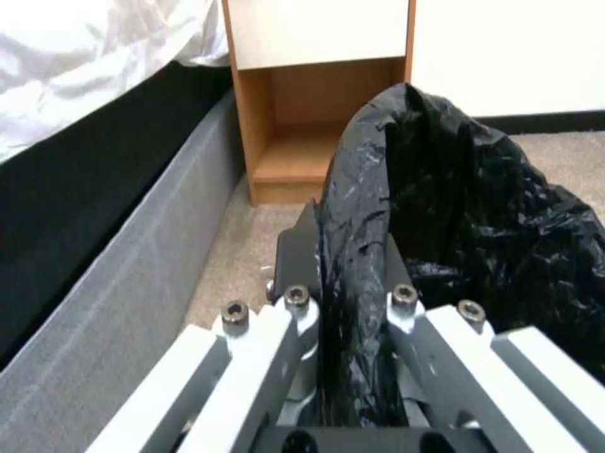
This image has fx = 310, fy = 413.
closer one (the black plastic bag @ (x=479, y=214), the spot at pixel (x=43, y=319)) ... black plastic bag @ (x=479, y=214)
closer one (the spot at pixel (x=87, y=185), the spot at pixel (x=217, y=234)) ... spot at pixel (x=87, y=185)
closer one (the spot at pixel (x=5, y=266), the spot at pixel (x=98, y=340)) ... spot at pixel (x=5, y=266)
